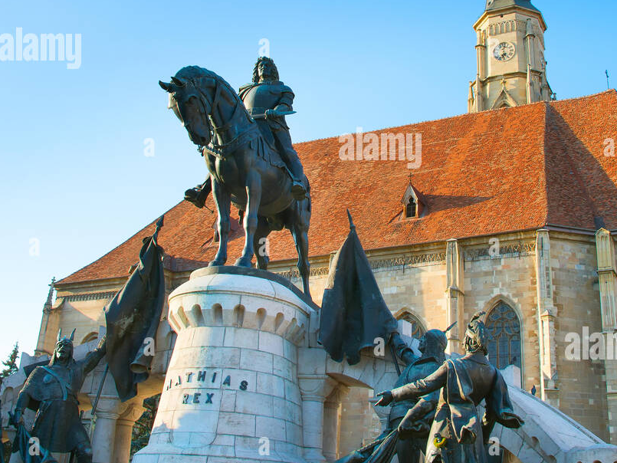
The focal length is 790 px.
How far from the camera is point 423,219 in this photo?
1007 inches

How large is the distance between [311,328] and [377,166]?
813 inches

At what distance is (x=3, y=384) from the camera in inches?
466

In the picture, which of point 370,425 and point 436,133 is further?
point 436,133

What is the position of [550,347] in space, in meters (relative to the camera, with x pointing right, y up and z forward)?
(6.52, -3.14, 21.03)

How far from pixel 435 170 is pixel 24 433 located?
20.7 m

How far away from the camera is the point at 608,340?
69.4 ft

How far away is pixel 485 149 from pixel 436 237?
5.23 meters

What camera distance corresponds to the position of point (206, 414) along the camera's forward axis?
350 inches

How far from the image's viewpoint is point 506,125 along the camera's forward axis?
1139 inches

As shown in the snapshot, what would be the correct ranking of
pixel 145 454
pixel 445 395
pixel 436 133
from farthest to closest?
pixel 436 133, pixel 145 454, pixel 445 395

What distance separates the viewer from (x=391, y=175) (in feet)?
95.6

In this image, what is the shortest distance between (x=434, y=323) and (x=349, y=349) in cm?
1430

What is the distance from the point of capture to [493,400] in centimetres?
727

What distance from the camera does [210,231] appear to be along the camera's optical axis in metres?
30.4

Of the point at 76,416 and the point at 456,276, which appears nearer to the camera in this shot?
the point at 76,416

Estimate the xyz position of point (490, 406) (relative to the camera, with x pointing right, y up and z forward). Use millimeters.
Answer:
(1686, -1619, 7291)

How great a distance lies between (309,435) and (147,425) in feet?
54.3

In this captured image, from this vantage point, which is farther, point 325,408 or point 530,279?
point 530,279

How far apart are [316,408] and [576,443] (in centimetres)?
348

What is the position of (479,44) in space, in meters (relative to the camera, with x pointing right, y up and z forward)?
(9.44, 10.34, 42.69)

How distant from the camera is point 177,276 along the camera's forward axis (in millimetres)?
28087

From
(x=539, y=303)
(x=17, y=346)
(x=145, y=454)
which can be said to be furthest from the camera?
(x=17, y=346)
